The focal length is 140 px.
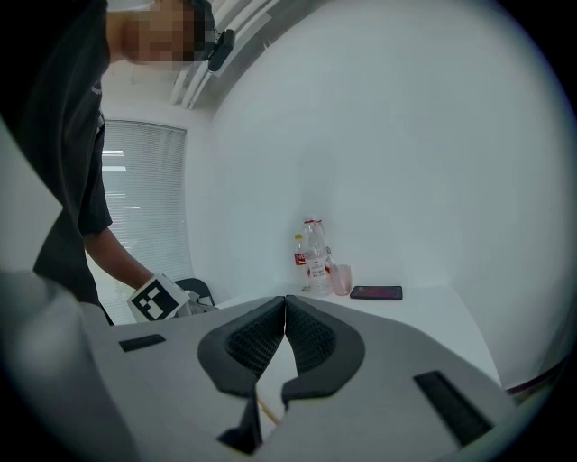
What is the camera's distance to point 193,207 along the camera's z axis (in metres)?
1.18

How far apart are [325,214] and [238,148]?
836 millimetres

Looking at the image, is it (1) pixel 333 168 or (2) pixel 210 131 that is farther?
(2) pixel 210 131

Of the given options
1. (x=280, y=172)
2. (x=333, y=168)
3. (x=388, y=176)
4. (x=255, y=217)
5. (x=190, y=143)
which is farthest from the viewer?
(x=190, y=143)

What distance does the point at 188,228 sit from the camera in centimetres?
113.4

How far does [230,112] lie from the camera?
1.02m

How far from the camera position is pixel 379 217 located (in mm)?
394

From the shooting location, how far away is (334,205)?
1.602 feet

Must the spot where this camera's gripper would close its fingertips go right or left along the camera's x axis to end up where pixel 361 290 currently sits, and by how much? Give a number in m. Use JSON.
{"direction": "right", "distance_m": 0.262}

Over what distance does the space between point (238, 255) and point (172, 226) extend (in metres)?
0.76

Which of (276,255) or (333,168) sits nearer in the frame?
(333,168)

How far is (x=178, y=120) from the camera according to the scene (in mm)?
1109

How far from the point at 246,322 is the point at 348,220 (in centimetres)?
47.1

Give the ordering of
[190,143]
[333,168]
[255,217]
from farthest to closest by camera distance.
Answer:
[190,143], [255,217], [333,168]

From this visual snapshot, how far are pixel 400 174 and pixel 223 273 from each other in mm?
1323

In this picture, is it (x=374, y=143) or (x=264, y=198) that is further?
(x=264, y=198)

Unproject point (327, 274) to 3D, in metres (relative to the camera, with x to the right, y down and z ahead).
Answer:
(0.146, 0.169, 0.471)

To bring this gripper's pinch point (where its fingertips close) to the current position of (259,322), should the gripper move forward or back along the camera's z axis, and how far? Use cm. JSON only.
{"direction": "back", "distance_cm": 3.7}

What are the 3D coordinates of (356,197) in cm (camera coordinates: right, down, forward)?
(23.8, -10.8, 43.5)

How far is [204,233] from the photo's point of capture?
1.29m

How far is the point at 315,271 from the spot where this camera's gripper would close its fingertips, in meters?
0.39

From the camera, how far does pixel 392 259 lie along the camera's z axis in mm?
373

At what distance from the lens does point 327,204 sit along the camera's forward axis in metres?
0.51

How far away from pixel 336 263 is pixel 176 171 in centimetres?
164.1

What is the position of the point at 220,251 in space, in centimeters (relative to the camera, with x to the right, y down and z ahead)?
(-59.3, 20.3, 112.4)

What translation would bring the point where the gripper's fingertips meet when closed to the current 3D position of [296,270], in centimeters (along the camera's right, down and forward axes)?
(4.6, 13.8, 49.7)

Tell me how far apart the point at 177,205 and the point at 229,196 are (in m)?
0.64
